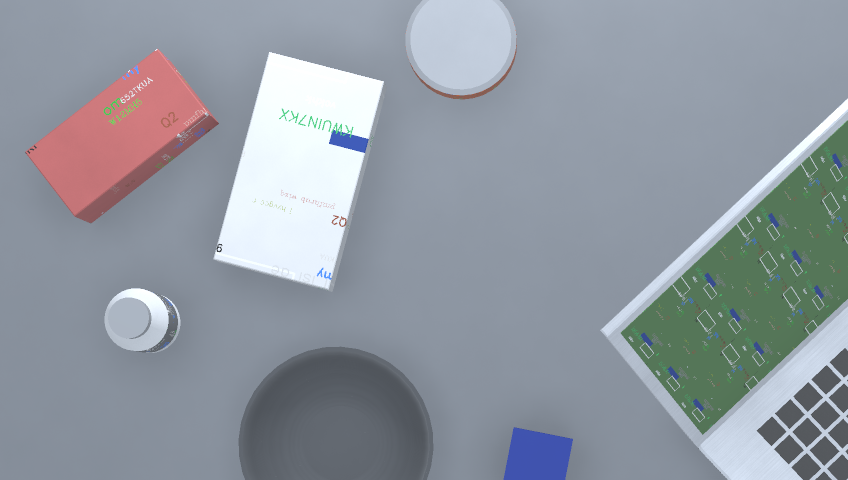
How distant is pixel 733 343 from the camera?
6.345 ft

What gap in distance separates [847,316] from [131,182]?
554 mm

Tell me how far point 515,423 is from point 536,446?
51 millimetres

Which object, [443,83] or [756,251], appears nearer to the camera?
[756,251]

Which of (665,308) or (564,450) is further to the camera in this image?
(564,450)

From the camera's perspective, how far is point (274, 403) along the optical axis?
2.00 metres

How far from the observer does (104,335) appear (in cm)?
203.6

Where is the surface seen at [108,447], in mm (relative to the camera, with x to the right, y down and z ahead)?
(-243, 160, 2030)

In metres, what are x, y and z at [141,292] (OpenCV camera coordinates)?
(-0.210, 0.039, 1.954)

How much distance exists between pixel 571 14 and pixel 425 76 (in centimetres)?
12.8

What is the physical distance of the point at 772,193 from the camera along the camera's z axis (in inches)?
72.34

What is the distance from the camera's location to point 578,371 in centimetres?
201.9

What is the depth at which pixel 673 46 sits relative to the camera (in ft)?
6.67

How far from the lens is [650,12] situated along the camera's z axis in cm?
203.5

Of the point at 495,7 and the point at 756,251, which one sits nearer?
the point at 756,251

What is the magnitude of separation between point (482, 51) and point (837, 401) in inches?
14.90

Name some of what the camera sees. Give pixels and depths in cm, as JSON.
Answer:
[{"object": "bottle", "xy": [142, 321], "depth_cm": 192.4}]

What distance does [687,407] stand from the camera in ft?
6.41
